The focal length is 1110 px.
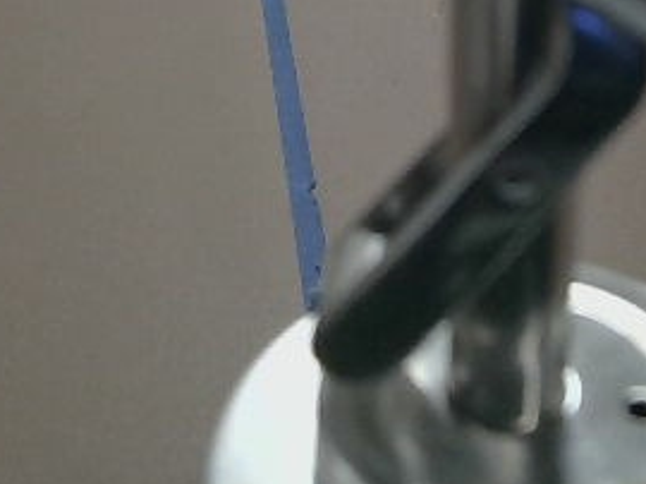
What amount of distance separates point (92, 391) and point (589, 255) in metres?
0.17

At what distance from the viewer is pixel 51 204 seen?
0.39 m

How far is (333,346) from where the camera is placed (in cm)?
17.0

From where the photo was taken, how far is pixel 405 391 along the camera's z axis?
0.611 ft

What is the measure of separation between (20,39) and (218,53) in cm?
8.5

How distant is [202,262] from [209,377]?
0.05m

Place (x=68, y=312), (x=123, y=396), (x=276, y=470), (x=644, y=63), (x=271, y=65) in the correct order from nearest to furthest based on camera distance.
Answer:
1. (x=644, y=63)
2. (x=276, y=470)
3. (x=123, y=396)
4. (x=68, y=312)
5. (x=271, y=65)

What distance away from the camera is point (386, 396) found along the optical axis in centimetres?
18.7

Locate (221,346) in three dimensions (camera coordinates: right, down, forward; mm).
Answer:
(-30, 31, 343)

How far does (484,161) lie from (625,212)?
25.7 cm

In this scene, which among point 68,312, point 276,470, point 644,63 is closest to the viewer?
point 644,63

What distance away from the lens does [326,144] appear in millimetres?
421

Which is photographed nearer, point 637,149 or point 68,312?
point 68,312

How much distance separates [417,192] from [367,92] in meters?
0.29

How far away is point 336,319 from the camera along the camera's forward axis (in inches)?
6.59

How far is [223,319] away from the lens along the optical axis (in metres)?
0.35

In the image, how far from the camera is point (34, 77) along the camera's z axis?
0.45 m

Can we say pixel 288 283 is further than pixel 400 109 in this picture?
No

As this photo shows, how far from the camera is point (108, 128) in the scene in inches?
16.86

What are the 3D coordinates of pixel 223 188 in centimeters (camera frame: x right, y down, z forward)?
(-3.6, -2.0, 40.1)

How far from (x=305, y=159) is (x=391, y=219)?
0.829 feet

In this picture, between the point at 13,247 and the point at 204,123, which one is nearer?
the point at 13,247

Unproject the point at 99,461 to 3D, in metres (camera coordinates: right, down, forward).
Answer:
(-0.060, 0.058, 0.312)
